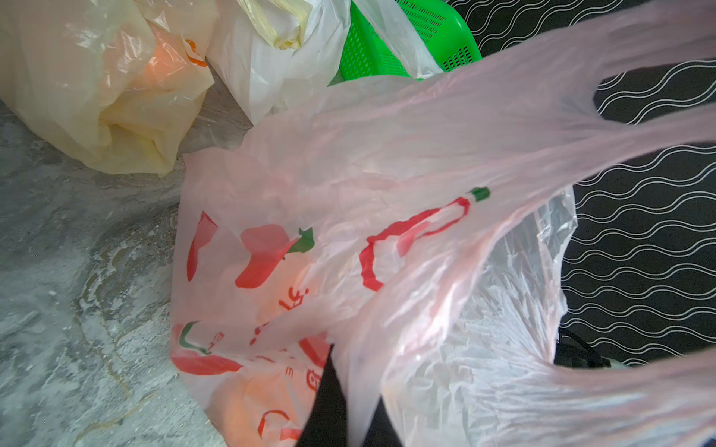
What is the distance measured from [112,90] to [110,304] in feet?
0.498

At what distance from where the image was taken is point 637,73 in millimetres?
458

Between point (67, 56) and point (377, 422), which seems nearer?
point (377, 422)

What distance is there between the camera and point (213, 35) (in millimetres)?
226

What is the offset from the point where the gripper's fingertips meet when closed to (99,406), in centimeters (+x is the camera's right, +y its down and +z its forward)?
(-18.4, 8.3, 8.7)

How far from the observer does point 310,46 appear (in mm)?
216

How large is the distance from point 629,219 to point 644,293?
15.8 centimetres

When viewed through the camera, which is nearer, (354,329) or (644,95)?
(354,329)

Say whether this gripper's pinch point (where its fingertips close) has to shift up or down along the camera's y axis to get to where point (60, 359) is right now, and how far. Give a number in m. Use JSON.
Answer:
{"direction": "down", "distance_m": 0.048}

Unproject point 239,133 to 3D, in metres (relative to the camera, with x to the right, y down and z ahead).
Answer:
(-0.132, -0.085, 0.292)

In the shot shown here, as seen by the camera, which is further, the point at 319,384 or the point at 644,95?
the point at 644,95

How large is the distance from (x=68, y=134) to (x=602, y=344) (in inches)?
38.58

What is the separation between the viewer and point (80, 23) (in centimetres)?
13.0

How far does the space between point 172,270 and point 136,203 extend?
71 millimetres

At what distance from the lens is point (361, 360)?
74mm

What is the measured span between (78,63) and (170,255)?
14.5 cm

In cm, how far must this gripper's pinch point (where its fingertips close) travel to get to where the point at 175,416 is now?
21.0

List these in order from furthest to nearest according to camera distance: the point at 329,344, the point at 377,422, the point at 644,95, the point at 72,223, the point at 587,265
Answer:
the point at 587,265 → the point at 644,95 → the point at 72,223 → the point at 329,344 → the point at 377,422

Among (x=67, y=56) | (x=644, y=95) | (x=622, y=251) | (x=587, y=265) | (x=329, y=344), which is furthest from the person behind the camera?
(x=587, y=265)

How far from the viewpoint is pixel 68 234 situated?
0.634 ft

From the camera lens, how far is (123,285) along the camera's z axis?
0.205m

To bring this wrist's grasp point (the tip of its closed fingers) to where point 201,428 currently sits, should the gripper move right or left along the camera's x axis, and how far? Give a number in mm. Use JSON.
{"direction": "left", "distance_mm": 128}

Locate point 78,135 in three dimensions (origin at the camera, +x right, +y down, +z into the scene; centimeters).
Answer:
(-17.8, -4.6, 16.2)

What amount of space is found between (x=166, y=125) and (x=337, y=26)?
171 mm

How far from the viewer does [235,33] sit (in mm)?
209

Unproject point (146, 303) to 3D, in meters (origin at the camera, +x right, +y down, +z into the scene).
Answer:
(-0.173, 0.072, 0.210)

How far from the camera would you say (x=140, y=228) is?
0.720ft
